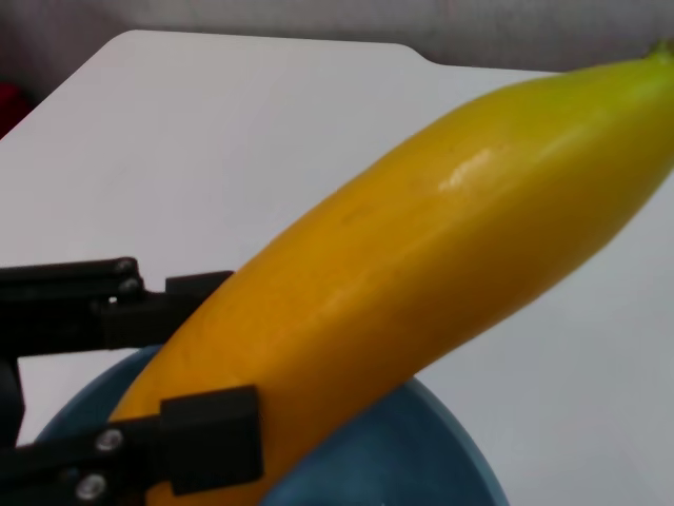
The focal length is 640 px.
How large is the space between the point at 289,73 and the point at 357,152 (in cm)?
12.8

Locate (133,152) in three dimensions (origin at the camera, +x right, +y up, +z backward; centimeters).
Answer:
(-17.2, 8.3, -52.2)

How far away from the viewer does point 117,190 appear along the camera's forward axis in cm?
49.5

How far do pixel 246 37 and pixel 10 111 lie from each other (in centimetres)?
43.0

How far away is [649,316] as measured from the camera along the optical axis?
32.5 cm

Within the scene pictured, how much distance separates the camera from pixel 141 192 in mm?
486

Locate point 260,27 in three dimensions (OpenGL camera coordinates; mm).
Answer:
(-77, 208, -588)

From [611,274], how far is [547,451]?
0.346 ft

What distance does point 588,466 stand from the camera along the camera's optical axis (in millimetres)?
288

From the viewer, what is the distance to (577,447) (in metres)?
0.294

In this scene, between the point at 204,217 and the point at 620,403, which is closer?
the point at 620,403

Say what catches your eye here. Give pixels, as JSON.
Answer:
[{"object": "banana", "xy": [420, 265]}, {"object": "bowl", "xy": [420, 459]}]

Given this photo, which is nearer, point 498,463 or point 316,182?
point 498,463

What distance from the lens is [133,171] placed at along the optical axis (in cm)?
50.6

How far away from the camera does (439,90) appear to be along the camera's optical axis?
470 mm

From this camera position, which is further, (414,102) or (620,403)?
(414,102)

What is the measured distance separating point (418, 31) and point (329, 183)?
167mm

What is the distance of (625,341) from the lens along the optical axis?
0.320 metres
